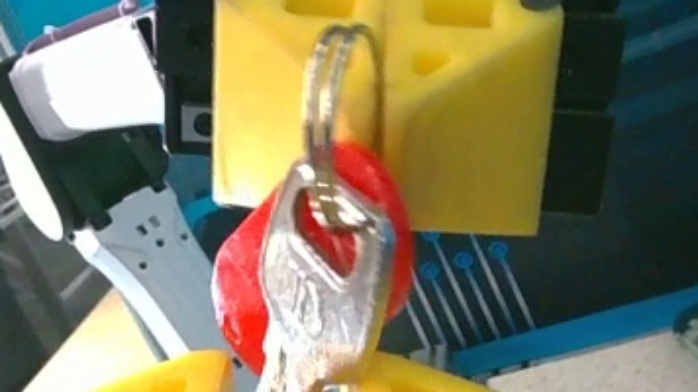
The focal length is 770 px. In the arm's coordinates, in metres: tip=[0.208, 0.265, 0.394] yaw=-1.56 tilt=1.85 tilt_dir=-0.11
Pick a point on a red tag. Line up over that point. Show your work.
Red tag: pixel (242, 310)
Spot straight below the gripper: (284, 387)
Offset right in the image: about -0.001 m
Offset up in the image: about 0.000 m
Image right, in the arm's axes = (cos(yaw), sin(yaw)) = (cos(-1.56), sin(-1.56)) = (0.011, -1.000)
Image up, in the arm's axes = (-sin(yaw), cos(yaw)) = (1.000, 0.011)
Move = offset right * image right + offset up * image up = -0.001 * (0.011, -1.000) + 0.000 * (1.000, 0.011) = (0.000, 0.001) m
Goal = tip + move = (0.208, 0.265) + (0.000, 0.001) = (0.208, 0.266) m
Distance to move = sqrt(0.000^2 + 0.001^2) = 0.001 m
Lined up before moving (within 0.02 m)? 0.001 < 0.02, so yes
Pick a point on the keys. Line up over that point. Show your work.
Keys: pixel (310, 293)
Spot straight below the gripper: (284, 387)
Offset right in the image: about 0.009 m
Offset up in the image: about -0.009 m, after correcting for the viewing angle (in raw pixels, the point is above the landing spot)
Image right, in the arm's axes = (cos(yaw), sin(yaw)) = (cos(-1.56), sin(-1.56)) = (0.011, -1.000)
Image up, in the arm's axes = (-sin(yaw), cos(yaw)) = (1.000, 0.011)
Move = offset right * image right + offset up * image up = 0.009 * (0.011, -1.000) + (-0.009) * (1.000, 0.011) = (-0.009, -0.009) m
Goal = tip + move = (0.208, 0.265) + (-0.009, -0.009) = (0.199, 0.256) m
Distance to move = sqrt((-0.009)^2 + (-0.009)^2) = 0.013 m
Lined up before moving (within 0.02 m)? 0.013 < 0.02, so yes
